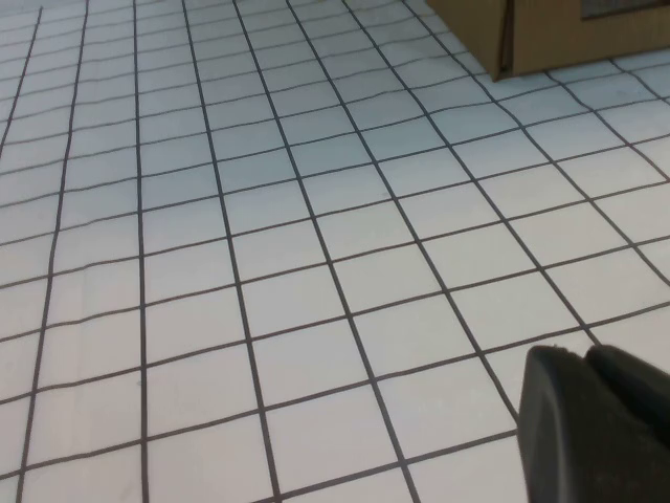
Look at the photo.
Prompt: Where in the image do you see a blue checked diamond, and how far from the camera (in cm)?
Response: not in this picture

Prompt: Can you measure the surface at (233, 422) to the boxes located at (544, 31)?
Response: ~33.0 cm

